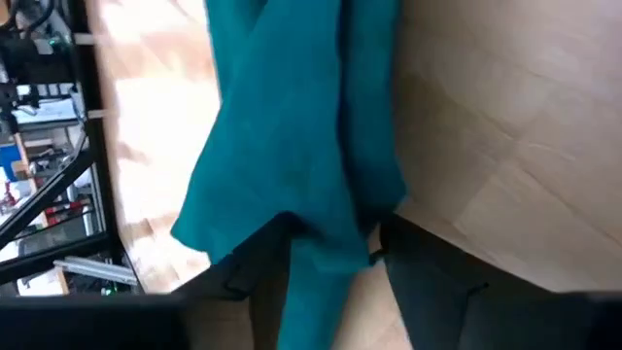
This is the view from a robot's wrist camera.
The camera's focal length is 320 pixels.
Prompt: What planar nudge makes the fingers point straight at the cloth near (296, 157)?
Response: left by 0.6 inches, up by 0.8 inches

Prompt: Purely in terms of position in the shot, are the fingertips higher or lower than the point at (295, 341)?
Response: higher

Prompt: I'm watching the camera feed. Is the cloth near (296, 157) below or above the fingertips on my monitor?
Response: above

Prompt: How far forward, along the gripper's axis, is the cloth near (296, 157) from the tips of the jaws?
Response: 0.6 inches

